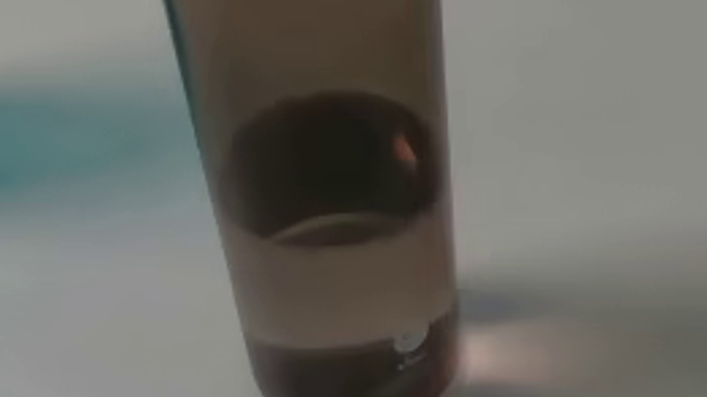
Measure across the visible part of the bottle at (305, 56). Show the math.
Actual size ≈ 5.8 cm
Endpoints: (179, 64), (440, 48)
Size in the image = √((440 − 179)² + (64 − 48)²) = 261 px
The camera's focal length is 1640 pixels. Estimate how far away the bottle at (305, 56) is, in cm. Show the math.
Distance from the camera = focal length × actual size ÷ size in the image = 1640 × 5.8 ÷ 261 = 36.4 cm
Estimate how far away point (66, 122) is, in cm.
53.6
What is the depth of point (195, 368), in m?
0.47
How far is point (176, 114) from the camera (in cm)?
54.1
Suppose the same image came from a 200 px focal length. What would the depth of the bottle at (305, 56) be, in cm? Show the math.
Distance from the camera = focal length × actual size ÷ size in the image = 200 × 5.8 ÷ 261 = 4.4 cm
